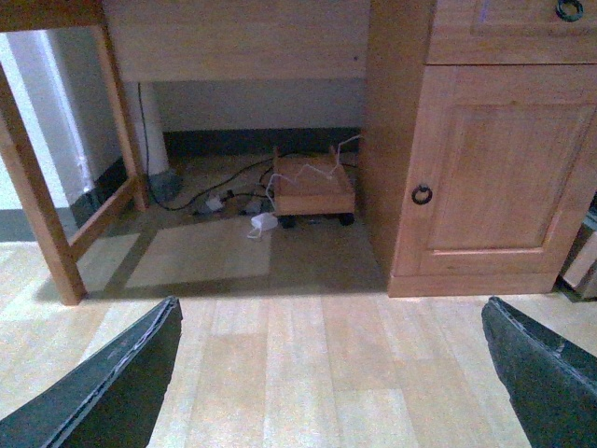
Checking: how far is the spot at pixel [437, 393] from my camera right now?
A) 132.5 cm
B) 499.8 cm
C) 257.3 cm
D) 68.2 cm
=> D)
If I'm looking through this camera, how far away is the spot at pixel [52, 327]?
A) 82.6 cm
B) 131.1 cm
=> A)
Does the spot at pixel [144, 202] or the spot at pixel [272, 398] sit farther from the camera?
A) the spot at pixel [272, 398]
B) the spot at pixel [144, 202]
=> B)
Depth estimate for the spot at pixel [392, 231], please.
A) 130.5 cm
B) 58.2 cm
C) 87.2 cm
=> C)
